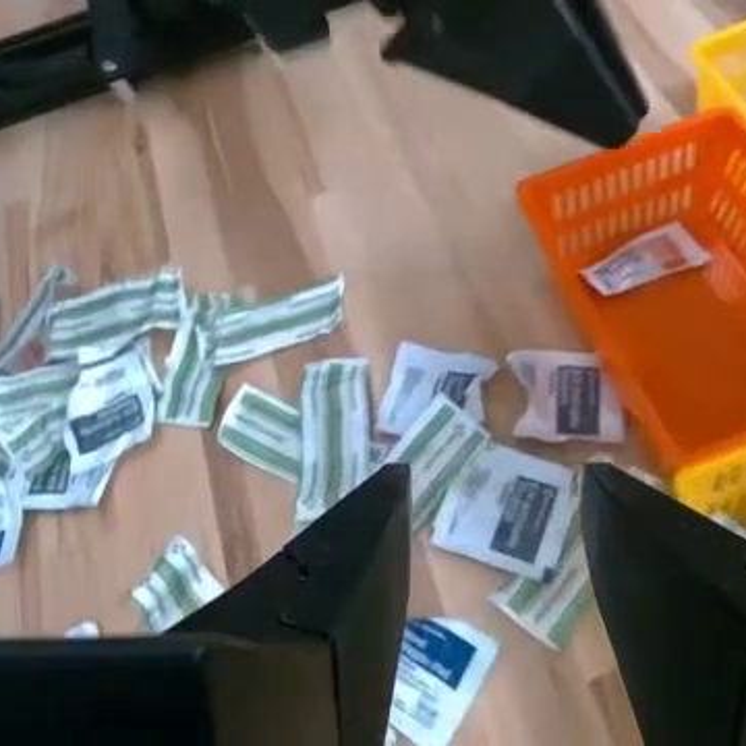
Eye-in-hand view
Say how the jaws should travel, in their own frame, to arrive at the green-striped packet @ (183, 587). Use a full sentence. Seen from the gripper's frame, the fingertips reach the green-striped packet @ (183, 587) by moving 127 mm left, 140 mm down and 151 mm forward.
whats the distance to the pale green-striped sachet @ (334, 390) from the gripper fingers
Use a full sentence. From the end effector fingertips to the pale green-striped sachet @ (334, 390) it is 238 mm.
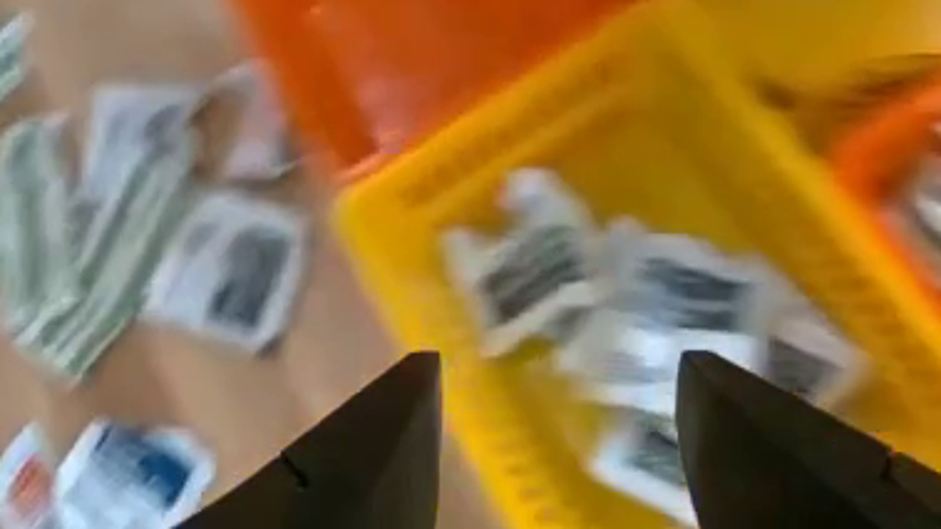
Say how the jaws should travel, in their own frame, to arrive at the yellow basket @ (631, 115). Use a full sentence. Seen from the gripper's frame, the fingertips reach the yellow basket @ (631, 115) by moving 34 mm right, 2 mm up and 165 mm forward.
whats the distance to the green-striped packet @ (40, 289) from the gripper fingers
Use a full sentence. From the end effector fingertips to the green-striped packet @ (40, 289) it is 270 mm.
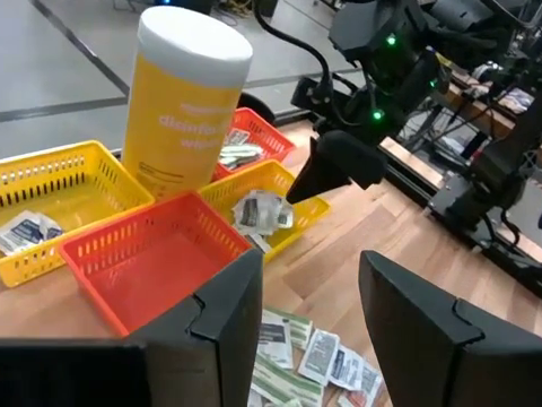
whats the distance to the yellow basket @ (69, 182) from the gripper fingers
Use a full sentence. From the end effector fingertips to the yellow basket @ (69, 182) it is 392 mm.
